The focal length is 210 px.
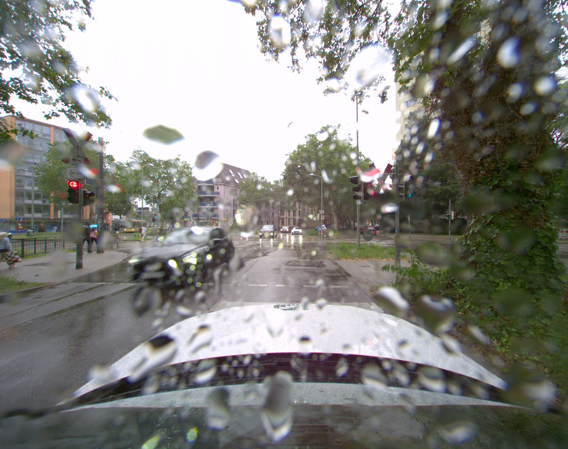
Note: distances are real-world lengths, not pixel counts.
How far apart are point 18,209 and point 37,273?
187ft

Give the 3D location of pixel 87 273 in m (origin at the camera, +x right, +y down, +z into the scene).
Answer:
(-6.41, 1.60, 6.79)

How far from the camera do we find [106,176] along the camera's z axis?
8.07 m

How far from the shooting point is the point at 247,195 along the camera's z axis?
2088 inches

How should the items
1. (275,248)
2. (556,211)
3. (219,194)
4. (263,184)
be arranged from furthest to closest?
(263,184) → (219,194) → (556,211) → (275,248)

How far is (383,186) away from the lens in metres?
7.05

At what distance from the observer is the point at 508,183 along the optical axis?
23.9m

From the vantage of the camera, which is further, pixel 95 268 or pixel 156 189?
pixel 156 189

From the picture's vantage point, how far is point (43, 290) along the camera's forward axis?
16.7ft

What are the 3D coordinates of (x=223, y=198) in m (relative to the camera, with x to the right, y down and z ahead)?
(-16.29, -6.17, 53.52)

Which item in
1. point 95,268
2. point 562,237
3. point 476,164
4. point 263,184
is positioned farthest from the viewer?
point 263,184

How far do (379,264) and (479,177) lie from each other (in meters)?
27.7

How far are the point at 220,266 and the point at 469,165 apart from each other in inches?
1344

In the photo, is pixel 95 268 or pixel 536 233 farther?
pixel 536 233

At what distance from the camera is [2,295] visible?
4494 mm

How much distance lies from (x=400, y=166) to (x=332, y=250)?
5.35 m

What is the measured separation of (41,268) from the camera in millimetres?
7884

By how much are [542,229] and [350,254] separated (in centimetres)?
2555

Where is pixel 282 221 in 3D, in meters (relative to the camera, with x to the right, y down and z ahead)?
(-2.04, -0.62, 76.12)

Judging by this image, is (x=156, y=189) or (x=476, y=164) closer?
(x=476, y=164)

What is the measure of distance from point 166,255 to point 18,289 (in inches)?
129

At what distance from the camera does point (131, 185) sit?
101ft

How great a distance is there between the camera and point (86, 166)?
25.6 ft
